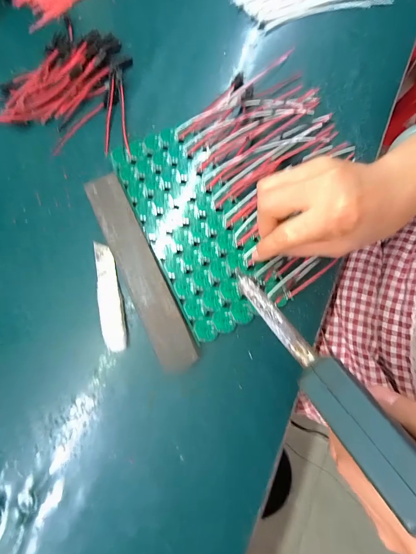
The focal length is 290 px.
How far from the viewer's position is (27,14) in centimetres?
35.4

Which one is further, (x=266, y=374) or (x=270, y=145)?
(x=270, y=145)

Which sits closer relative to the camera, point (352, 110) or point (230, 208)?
point (230, 208)

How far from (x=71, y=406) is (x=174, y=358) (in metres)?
0.103

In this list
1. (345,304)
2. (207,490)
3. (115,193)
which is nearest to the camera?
(207,490)

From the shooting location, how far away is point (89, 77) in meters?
0.320

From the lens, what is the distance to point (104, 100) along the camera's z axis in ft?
1.067

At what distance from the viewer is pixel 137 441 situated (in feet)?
0.821

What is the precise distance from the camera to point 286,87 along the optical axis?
0.320 metres

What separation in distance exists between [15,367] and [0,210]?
0.154 metres

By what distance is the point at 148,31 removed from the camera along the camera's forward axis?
355 mm

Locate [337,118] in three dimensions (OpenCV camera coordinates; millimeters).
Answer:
(140, -172, 313)

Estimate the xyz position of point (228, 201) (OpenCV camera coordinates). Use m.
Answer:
(0.021, -0.075, 0.287)

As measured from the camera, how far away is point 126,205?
0.281 meters

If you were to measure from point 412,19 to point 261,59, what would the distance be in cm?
18.7

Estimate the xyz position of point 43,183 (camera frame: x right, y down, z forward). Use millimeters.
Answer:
(-171, -98, 301)

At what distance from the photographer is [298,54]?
0.331 m

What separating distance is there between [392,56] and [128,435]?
0.488 metres

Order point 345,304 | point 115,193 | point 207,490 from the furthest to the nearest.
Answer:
point 345,304 > point 115,193 > point 207,490

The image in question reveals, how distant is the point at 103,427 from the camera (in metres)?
0.252

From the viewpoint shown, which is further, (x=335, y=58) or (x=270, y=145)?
(x=335, y=58)

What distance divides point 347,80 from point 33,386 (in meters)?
0.453

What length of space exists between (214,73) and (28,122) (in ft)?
0.709
